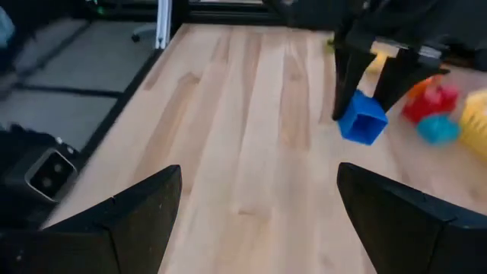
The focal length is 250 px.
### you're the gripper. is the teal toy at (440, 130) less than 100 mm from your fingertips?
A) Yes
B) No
B) No

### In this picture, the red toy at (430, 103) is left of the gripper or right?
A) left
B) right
B) right

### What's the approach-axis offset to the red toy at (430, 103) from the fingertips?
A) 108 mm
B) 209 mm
B) 209 mm

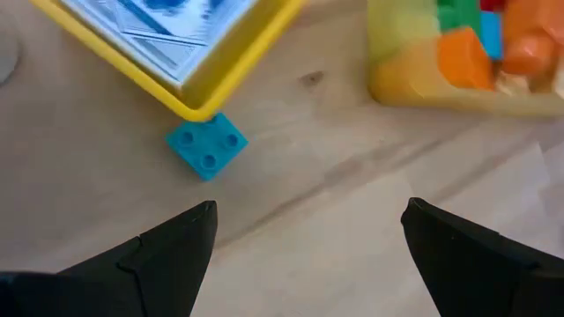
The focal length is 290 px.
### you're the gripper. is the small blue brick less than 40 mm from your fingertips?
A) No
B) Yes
A) No

